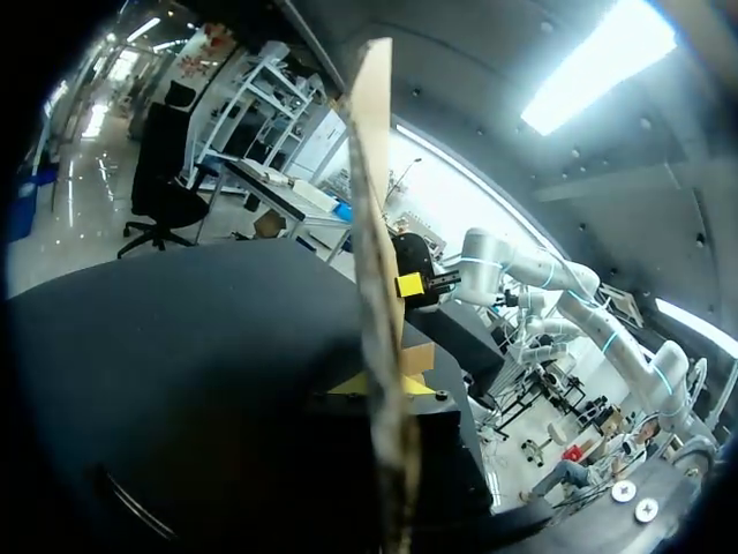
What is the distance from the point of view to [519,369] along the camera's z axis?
5.513ft

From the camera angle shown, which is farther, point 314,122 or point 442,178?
point 442,178

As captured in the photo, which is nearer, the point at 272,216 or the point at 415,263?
the point at 415,263

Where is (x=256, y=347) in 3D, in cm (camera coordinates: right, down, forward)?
(-17.3, 8.8, 30.2)

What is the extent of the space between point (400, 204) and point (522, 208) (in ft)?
7.968

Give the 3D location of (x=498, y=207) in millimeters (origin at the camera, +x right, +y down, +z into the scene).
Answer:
(2427, -1600, 4353)

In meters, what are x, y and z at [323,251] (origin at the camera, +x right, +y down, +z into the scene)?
(-0.788, -0.484, 3.320)

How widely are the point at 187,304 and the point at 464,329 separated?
116.5 cm

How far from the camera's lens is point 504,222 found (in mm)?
4409

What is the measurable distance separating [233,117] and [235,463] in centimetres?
291.2

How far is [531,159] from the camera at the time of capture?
121.15 inches

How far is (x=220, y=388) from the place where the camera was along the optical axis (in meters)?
0.212

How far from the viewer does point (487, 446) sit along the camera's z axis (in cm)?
161.6

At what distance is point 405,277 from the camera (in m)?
0.257

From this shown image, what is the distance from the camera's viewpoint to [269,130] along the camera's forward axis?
104.26 inches

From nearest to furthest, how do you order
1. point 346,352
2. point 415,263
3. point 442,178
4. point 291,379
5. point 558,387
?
1. point 291,379
2. point 415,263
3. point 346,352
4. point 558,387
5. point 442,178

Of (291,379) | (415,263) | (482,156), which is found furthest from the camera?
(482,156)

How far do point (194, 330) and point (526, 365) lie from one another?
2.089m

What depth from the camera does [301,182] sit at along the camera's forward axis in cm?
158.3

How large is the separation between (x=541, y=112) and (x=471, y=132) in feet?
8.780

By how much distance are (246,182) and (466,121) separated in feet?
13.180

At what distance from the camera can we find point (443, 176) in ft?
14.377

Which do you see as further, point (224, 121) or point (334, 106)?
point (334, 106)
